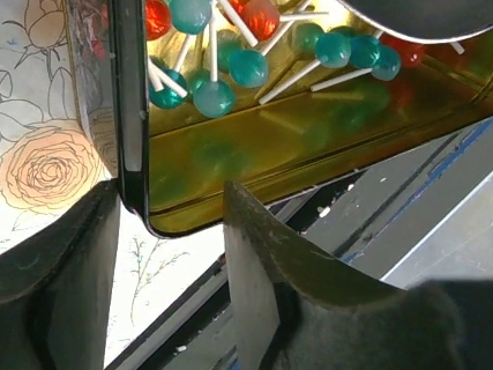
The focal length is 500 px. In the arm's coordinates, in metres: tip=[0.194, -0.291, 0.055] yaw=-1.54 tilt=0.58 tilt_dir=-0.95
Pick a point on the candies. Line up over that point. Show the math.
Candies: at (214, 36)
Going straight down, the gripper lands at: (115, 123)
Offset right in the picture ~ 0.036 m
Offset up in the picture ~ 0.031 m
Picture right, in the arm's axes = (cos(yaw), sin(yaw)) = (cos(-1.54), sin(-1.54)) = (0.031, -1.000)
Picture up, in the arm's axes = (-sin(yaw), cos(yaw)) = (1.000, 0.031)
Move = offset right * picture right + offset up * picture up = 0.036 * (0.031, -1.000) + 0.031 * (1.000, 0.031) = (0.032, -0.035) m
Goal = tip + move = (0.194, -0.291) + (0.032, -0.035) = (0.226, -0.326) m
Distance to move = sqrt(0.032**2 + (-0.035)**2) = 0.047 m
Lined up to begin with (within 0.02 m)? 0.047 >= 0.02, so no
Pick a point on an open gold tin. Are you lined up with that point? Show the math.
Open gold tin: at (334, 135)
Going straight down, the gripper lands at: (115, 123)
Offset right in the picture ~ 0.075 m
Offset up in the picture ~ -0.007 m
Picture right, in the arm's axes = (cos(yaw), sin(yaw)) = (cos(-1.54), sin(-1.54)) = (0.031, -1.000)
Picture up, in the arm's axes = (-sin(yaw), cos(yaw)) = (1.000, 0.031)
Move = offset right * picture right + offset up * picture up = 0.075 * (0.031, -1.000) + (-0.007) * (1.000, 0.031) = (-0.005, -0.075) m
Goal = tip + move = (0.194, -0.291) + (-0.005, -0.075) = (0.189, -0.366) m
Distance to move = sqrt((-0.005)**2 + (-0.075)**2) = 0.075 m
Lined up (within 0.02 m)? 0.075 >= 0.02, so no
